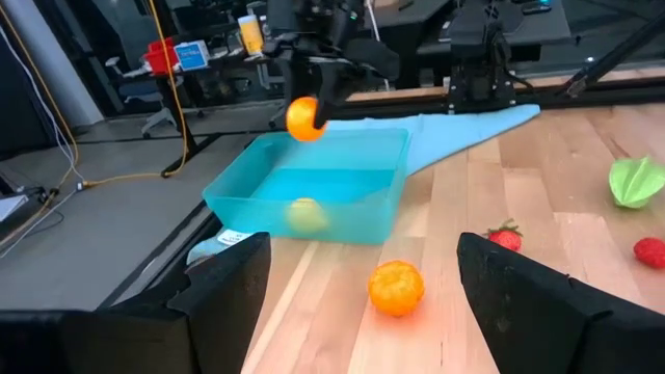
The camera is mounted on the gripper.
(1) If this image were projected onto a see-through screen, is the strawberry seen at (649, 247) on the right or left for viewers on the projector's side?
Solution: Right
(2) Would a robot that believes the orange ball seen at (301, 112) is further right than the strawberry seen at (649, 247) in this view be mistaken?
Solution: Yes
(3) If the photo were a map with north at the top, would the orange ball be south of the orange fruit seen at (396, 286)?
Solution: No
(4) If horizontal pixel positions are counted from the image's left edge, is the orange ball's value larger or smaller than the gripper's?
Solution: Smaller
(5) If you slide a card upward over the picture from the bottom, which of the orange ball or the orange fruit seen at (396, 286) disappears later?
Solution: The orange ball
